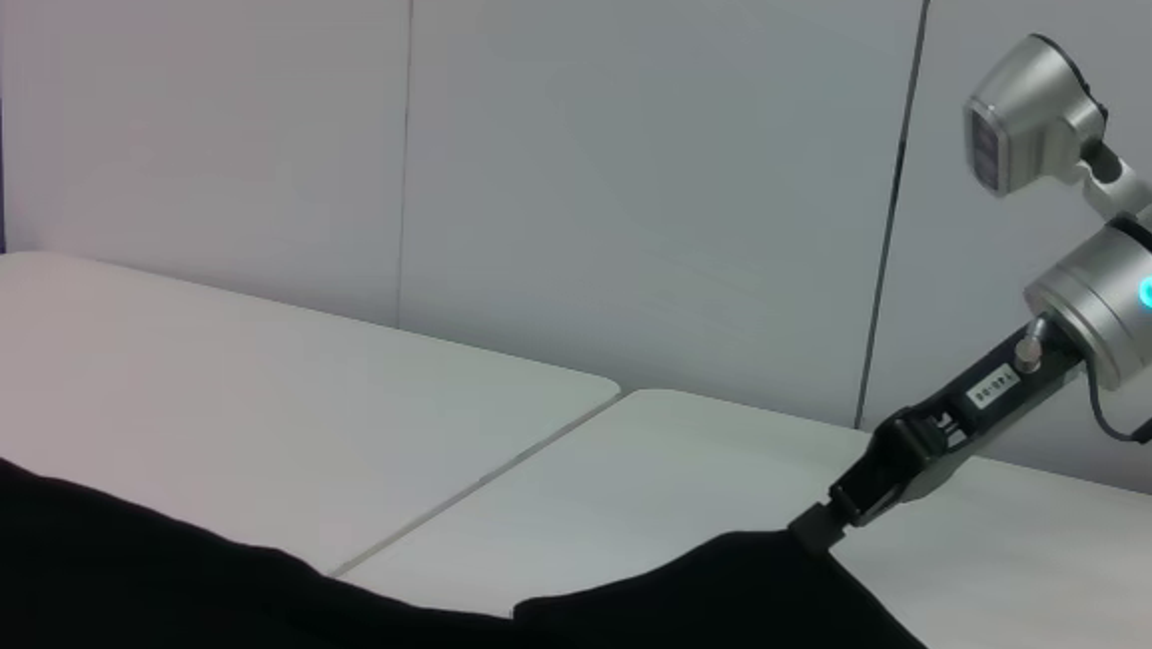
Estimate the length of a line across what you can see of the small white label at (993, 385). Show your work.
True span ≈ 2.2 cm
Edges: (972, 402), (1013, 370)
Span in the image = √((1013 − 972)² + (402 − 370)²) = 52 px
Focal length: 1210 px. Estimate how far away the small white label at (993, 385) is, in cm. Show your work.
Distance from the camera = focal length × true span / span in the image = 1210 × 2.2 / 52 = 51.2 cm
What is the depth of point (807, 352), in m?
0.872
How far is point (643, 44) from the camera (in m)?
0.861
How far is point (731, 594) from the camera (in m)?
0.560
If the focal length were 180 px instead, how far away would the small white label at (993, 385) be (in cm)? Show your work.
Distance from the camera = focal length × true span / span in the image = 180 × 2.2 / 52 = 7.6 cm
